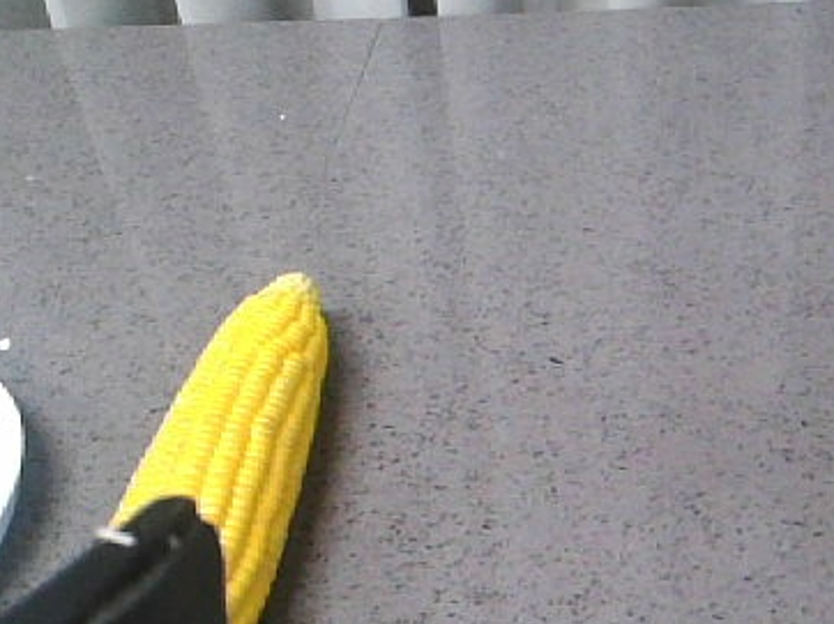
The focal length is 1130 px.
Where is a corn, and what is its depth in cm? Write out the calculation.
Position in the image: (245, 436)
Edge pixels: (163, 421), (302, 482)
Size in pixels = √((302 − 163)² + (482 − 421)²) = 152 px
True size ≈ 4.9 cm
Depth = focal length × true size / size in pixels = 1130 × 4.9 / 152 = 36.4 cm
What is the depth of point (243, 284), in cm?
50.7
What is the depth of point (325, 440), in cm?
42.0
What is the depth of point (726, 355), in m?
0.450
